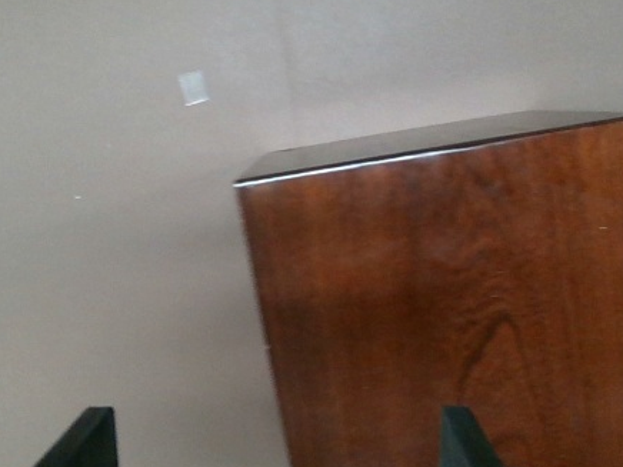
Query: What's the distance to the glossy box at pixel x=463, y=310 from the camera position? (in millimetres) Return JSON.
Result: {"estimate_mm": 362}
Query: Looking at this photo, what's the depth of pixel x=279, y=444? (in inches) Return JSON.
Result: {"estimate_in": 24.4}
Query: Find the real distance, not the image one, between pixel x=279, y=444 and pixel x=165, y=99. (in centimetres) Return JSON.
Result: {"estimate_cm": 39.2}
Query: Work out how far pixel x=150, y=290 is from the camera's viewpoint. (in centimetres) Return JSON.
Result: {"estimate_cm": 58.1}
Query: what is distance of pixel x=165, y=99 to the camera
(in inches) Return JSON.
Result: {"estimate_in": 21.1}
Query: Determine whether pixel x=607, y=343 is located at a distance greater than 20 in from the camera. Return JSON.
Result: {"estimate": false}
